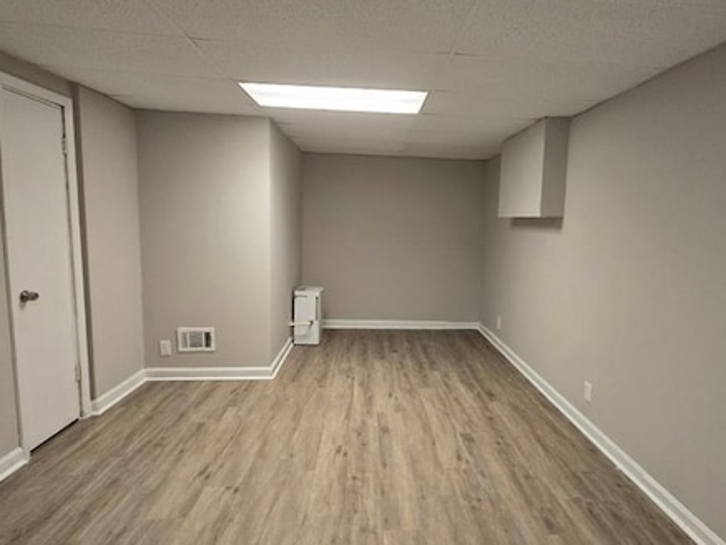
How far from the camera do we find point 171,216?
13.3 ft

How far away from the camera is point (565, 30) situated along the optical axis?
74.2 inches

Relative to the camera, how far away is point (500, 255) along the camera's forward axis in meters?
5.22

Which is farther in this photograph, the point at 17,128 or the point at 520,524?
the point at 17,128

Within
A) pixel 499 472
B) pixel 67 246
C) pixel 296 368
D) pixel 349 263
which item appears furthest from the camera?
pixel 349 263

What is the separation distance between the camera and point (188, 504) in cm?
241

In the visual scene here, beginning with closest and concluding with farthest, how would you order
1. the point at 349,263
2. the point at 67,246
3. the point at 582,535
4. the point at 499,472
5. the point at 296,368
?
the point at 582,535
the point at 499,472
the point at 67,246
the point at 296,368
the point at 349,263

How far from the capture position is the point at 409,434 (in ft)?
10.2

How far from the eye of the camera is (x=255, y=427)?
3.28 meters

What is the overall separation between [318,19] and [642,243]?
2014mm

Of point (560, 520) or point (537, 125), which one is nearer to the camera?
point (560, 520)

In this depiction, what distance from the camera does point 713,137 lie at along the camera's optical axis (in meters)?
1.91

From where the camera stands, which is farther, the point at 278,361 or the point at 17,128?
the point at 278,361

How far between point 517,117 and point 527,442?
239cm

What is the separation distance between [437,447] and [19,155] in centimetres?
296

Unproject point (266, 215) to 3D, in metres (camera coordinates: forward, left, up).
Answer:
(4.10, 0.80, 0.49)

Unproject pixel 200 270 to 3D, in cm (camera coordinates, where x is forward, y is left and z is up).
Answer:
(413, 136, 2)

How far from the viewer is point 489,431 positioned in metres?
3.14

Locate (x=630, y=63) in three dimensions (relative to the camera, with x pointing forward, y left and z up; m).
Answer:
(2.20, -1.34, 1.04)

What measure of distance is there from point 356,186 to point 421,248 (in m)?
1.16

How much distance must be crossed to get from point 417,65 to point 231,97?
59.0 inches

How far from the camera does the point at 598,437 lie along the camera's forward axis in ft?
9.44

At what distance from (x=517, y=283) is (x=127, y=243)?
3518mm
